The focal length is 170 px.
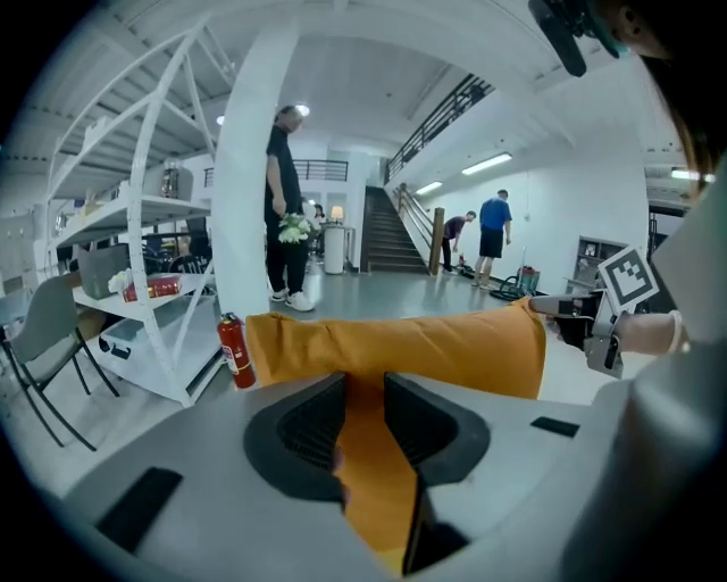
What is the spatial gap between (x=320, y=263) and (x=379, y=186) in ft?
15.58

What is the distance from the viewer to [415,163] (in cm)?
361.9

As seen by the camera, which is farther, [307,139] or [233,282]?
[307,139]

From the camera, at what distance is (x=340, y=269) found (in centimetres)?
265.2

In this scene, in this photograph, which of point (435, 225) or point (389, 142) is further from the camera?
point (389, 142)

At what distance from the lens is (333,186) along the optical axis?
5.55 metres

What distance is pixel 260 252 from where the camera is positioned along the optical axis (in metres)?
0.94

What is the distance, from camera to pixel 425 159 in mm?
3190

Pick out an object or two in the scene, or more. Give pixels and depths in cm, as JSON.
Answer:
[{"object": "white pillar", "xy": [245, 193], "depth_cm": 72.9}, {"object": "person", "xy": [285, 205], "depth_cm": 95.9}]

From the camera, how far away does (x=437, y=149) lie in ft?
8.94

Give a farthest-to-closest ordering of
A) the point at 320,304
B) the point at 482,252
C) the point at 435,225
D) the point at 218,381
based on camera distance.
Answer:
the point at 435,225 > the point at 482,252 > the point at 320,304 > the point at 218,381

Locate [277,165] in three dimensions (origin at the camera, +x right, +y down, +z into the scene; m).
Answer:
(-0.553, -0.770, 0.868)

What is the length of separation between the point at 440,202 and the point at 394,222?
1.65 m

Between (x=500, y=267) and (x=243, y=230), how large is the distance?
12.581ft

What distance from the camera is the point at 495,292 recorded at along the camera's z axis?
2.03 metres

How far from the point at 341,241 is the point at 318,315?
161.4 centimetres

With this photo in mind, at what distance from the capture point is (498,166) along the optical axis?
2.53m

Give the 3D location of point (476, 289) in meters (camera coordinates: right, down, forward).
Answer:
(1.632, 0.015, 2.287)
